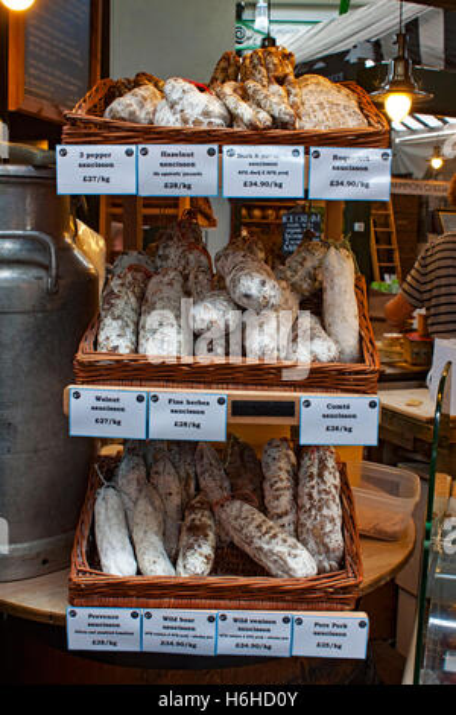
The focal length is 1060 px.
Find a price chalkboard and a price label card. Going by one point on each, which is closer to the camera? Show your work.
Price chalkboard: at (301, 227), depth ≈ 276.6 cm
Price label card: at (96, 169), depth ≈ 139.7 cm
Comparison: 139.7 < 276.6
Answer: price label card
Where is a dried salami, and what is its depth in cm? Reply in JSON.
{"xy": [321, 507], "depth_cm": 148.5}
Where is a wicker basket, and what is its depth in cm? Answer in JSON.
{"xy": [139, 134], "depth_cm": 139.3}
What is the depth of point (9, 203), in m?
1.482
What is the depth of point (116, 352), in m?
1.432
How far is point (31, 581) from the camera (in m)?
1.535
